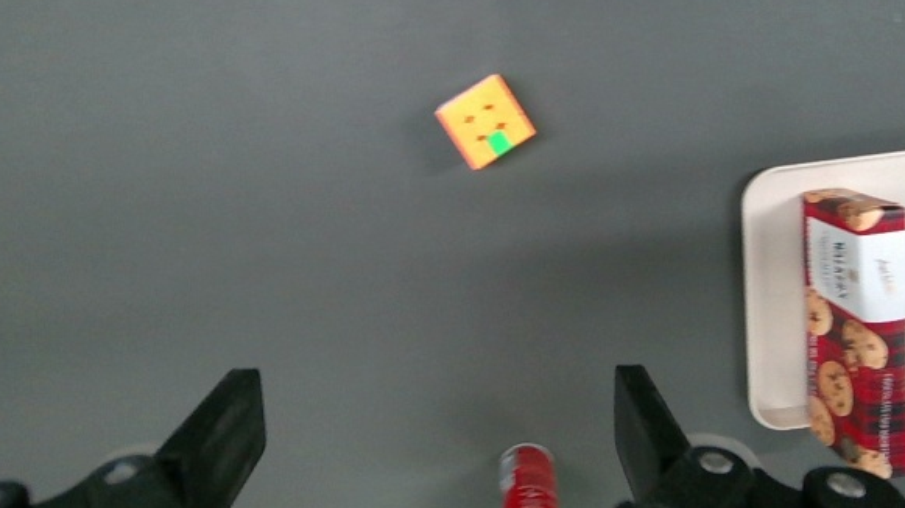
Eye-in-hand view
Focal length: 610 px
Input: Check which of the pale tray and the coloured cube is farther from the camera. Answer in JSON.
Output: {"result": "pale tray"}
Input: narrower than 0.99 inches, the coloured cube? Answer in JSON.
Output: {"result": false}
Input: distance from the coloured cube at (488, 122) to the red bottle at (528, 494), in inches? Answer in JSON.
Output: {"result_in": 12.6}
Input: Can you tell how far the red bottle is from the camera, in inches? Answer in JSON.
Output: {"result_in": 20.2}
